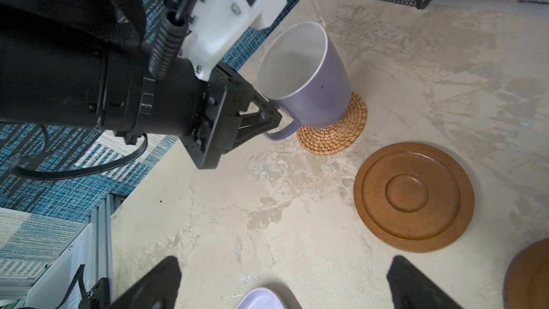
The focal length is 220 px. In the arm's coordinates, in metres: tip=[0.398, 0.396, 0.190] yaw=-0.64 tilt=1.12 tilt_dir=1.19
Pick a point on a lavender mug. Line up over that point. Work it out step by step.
Lavender mug: pixel (310, 99)
Spot straight below the gripper: (360, 287)
Error right in the picture ≈ 0.003 m
Error up in the picture ≈ 0.147 m
Picture right, in the arm's axes = (cos(yaw), sin(yaw)) = (cos(-0.64), sin(-0.64)) = (0.802, -0.597)
Picture up, in the arm's axes = (-sin(yaw), cos(yaw)) = (0.597, 0.802)
Move = error right × picture right + error up × picture up = 0.003 × (0.802, -0.597) + 0.147 × (0.597, 0.802) = (0.090, 0.116) m
Target = tip + move = (0.398, 0.396) + (0.090, 0.116) = (0.488, 0.512) m
Distance to move = √(0.090² + 0.116²) = 0.147 m
Already lined up (within 0.02 m)? 0.147 ≥ 0.02, so no
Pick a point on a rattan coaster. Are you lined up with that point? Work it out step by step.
Rattan coaster: pixel (323, 141)
Spot straight below the gripper: (360, 287)
Error right in the picture ≈ -0.016 m
Error up in the picture ≈ 0.169 m
Picture right, in the arm's axes = (cos(yaw), sin(yaw)) = (cos(-0.64), sin(-0.64)) = (0.802, -0.597)
Picture up, in the arm's axes = (-sin(yaw), cos(yaw)) = (0.597, 0.802)
Move = error right × picture right + error up × picture up = -0.016 × (0.802, -0.597) + 0.169 × (0.597, 0.802) = (0.088, 0.145) m
Target = tip + move = (0.398, 0.396) + (0.088, 0.145) = (0.486, 0.541) m
Distance to move = √(0.088² + 0.145²) = 0.170 m
Lined up (within 0.02 m)? 0.170 ≥ 0.02, so no
